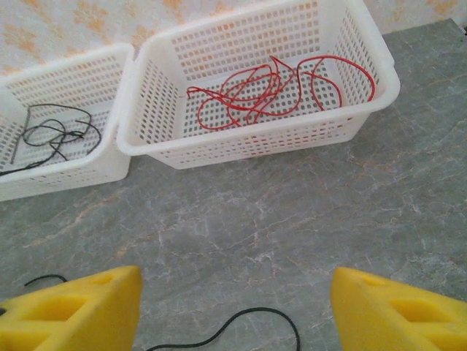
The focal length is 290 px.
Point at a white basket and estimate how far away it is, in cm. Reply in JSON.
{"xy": [198, 54], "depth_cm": 51.1}
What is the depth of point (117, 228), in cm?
42.8
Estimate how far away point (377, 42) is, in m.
0.344
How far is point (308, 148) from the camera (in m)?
0.416
